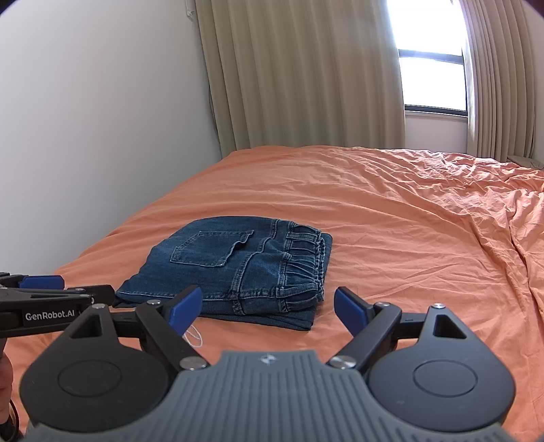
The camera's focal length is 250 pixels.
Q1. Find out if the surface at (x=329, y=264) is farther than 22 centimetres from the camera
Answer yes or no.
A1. yes

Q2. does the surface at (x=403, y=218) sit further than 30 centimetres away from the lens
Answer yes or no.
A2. yes

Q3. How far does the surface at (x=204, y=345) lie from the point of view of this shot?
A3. 29.4 centimetres

